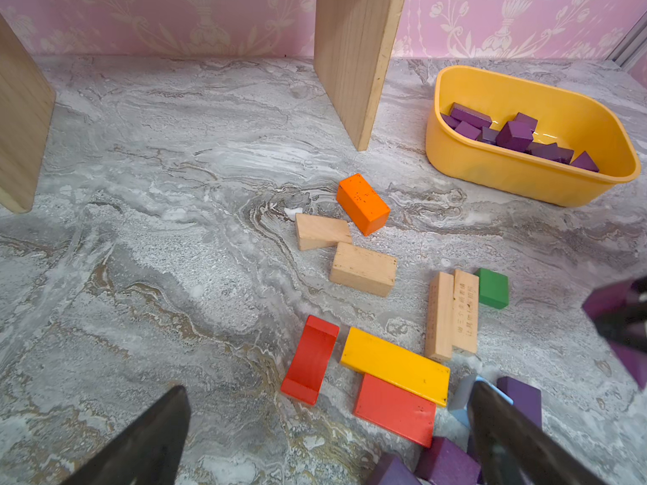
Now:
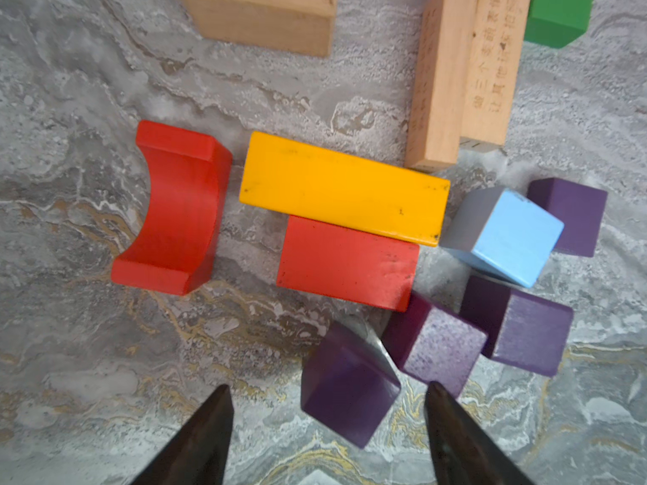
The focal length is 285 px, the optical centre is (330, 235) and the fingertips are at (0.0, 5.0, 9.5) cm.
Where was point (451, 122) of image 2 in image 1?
[447, 338]
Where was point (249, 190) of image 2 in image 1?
[347, 356]
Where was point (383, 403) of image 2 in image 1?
out of view
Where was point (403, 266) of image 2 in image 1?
[427, 415]
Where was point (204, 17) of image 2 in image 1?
[335, 276]
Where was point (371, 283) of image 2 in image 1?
[409, 423]
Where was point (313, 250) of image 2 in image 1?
[377, 395]
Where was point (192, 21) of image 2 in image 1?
[326, 274]
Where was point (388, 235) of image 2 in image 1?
[418, 395]
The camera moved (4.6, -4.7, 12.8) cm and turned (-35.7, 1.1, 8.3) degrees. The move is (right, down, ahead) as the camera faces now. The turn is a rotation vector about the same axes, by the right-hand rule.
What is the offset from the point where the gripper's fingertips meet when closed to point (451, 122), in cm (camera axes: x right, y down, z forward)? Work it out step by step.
Match in image 1: (447, 338)
Lens distortion: small, but non-square pixels can throw off triangulation
Depth ~ 11.7 cm
Right of the camera ~ 5.0 cm
Down from the camera ~ -4.3 cm
From the fingertips = (right, down, depth) - fingertips = (5.0, -4.3, 11.7) - (0.0, 5.0, 9.5) = (5.0, -9.3, 2.2) cm
Would closing now pinch that exact spot? no
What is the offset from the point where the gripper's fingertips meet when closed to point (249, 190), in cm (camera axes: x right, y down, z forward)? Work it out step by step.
Match in image 1: (347, 356)
Lens distortion: small
Without the rotation = (347, 356) rotated by (35.7, -1.1, -8.3) degrees = (344, 168)
Shift in x = 344 - 249 = 95 px
Pixels from centre = 344 - 330 = 14 px
Depth = (focal length * move right - pixels from centre * move ahead) / shift = (285 * 4.6 - 14 * 12.8) / 95 = (1311 - 179.2) / 95 = 1131.8 / 95 = 11.9 cm
Right of the camera ~ -3.4 cm
Down from the camera ~ -1.7 cm
From the fingertips = (right, down, depth) - fingertips = (-3.4, -1.7, 11.9) - (0.0, 5.0, 9.5) = (-3.4, -6.7, 2.4) cm
Would closing now pinch that exact spot? no
